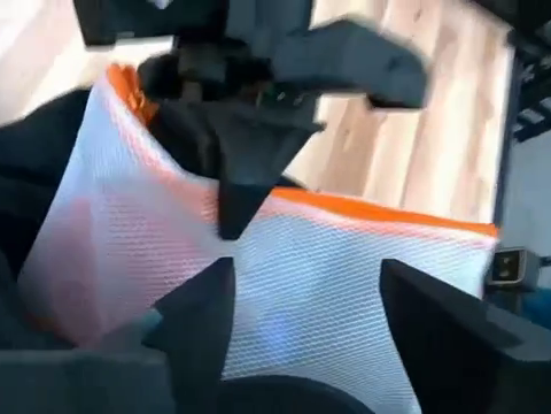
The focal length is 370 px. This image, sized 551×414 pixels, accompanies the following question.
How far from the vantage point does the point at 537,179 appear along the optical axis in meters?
1.620

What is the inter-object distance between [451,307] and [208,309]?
4.9 centimetres

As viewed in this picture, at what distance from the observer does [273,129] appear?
18.4 cm

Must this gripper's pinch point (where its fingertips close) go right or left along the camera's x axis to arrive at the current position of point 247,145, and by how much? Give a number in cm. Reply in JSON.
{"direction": "left", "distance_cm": 2.4}

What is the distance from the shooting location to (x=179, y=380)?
0.206 ft

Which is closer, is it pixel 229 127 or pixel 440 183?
pixel 229 127

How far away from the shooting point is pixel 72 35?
14.70 inches

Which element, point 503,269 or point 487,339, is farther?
point 503,269

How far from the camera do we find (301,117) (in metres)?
0.183

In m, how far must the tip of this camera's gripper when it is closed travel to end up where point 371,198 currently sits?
0.350

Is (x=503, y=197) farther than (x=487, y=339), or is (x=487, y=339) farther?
(x=503, y=197)

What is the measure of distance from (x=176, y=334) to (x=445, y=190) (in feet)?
1.598

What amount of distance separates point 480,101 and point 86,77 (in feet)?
1.728

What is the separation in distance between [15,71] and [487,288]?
56.6 cm

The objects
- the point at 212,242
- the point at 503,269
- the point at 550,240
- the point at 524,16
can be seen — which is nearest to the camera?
the point at 212,242

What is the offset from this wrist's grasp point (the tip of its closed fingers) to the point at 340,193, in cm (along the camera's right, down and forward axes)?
(6.4, -3.5, 32.0)

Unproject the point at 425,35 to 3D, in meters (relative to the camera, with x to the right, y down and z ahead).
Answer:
(0.222, -0.254, 0.548)

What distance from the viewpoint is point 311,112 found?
183 millimetres

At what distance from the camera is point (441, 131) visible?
509 millimetres

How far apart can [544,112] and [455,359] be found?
0.866 meters

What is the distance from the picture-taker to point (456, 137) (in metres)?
0.515

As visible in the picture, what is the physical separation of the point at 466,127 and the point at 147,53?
43.2cm

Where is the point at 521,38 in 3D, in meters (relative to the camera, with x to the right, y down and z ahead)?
(0.422, -0.288, 0.630)

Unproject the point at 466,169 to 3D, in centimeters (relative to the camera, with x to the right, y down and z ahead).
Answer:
(26.2, -5.1, 50.7)

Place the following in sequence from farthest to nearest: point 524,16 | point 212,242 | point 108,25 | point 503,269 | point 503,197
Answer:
1. point 524,16
2. point 503,197
3. point 503,269
4. point 212,242
5. point 108,25

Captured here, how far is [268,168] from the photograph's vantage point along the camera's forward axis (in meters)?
0.187

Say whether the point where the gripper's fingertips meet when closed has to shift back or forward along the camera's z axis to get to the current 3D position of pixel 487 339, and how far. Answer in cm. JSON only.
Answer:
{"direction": "back", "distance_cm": 4.8}
